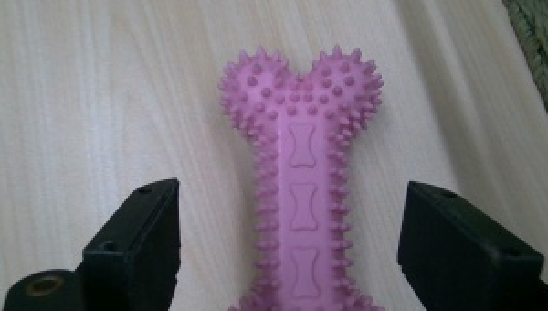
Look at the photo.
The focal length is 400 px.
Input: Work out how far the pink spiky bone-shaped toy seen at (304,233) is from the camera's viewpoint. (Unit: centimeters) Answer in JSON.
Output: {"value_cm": 12.8}
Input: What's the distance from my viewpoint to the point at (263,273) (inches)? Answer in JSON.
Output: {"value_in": 5.0}
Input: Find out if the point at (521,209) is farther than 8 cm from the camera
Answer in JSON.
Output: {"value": true}
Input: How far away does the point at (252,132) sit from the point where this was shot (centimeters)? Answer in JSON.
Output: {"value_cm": 14.3}
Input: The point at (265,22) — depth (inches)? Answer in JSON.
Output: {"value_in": 7.0}
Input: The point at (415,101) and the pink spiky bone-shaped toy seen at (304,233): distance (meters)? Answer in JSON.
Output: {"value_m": 0.079}
